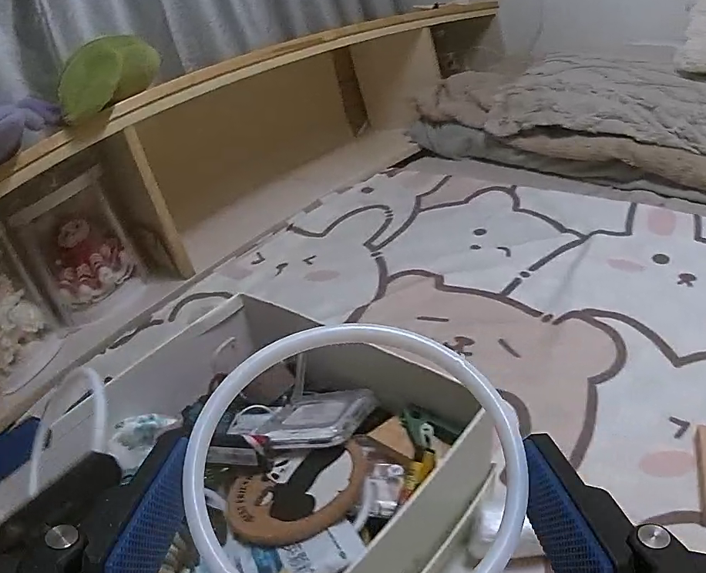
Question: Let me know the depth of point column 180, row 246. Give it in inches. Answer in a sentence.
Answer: From where the picture was taken, point column 180, row 246 is about 26.2 in away.

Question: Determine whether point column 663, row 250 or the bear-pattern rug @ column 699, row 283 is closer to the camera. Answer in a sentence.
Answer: In this photo, of point column 663, row 250 and the bear-pattern rug @ column 699, row 283, the one closer to the camera is the bear-pattern rug @ column 699, row 283.

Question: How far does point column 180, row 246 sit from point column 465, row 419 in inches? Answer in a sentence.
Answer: The distance separating point column 465, row 419 and point column 180, row 246 is roughly 20.3 in.

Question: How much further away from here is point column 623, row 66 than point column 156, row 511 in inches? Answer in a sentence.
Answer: In this image, point column 623, row 66 is behind point column 156, row 511 by roughly 25.1 in.

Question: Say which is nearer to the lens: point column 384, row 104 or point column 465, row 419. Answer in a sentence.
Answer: Checking point column 384, row 104 against point column 465, row 419, the one with less depth is point column 465, row 419.

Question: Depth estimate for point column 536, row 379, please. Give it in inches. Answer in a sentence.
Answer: The camera sees point column 536, row 379 at a depth of 16.8 in.

